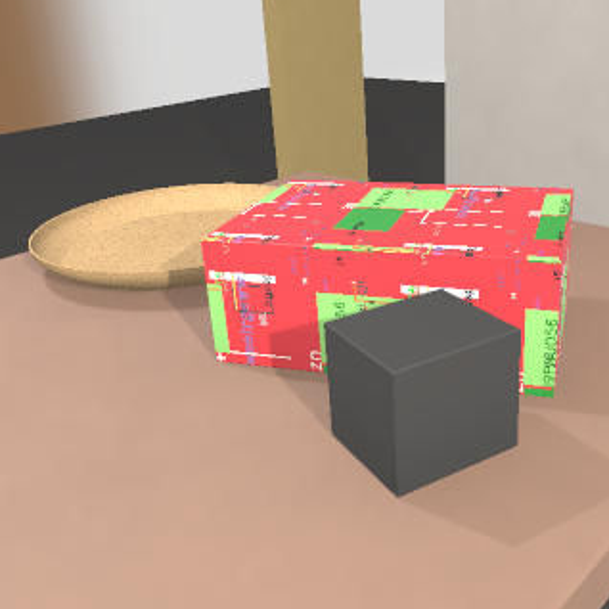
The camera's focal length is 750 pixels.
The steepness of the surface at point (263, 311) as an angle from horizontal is 90°.
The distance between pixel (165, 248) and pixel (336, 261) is 254 millimetres.
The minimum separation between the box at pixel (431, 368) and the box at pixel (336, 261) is 7 millimetres.
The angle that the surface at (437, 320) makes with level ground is 0°.
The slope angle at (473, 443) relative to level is 90°.
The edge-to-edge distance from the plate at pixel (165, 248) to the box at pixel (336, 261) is 9 millimetres.
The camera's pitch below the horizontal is 24°.
